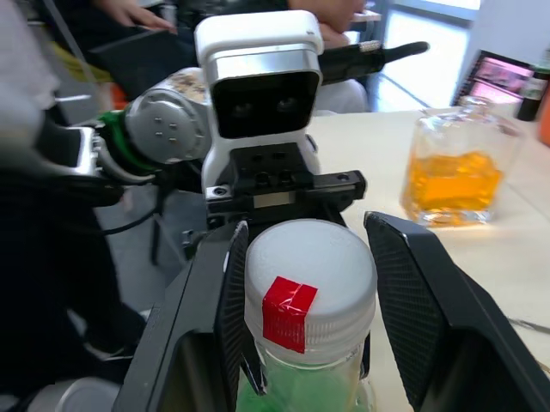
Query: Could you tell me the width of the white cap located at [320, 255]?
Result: 3.2 centimeters or so.
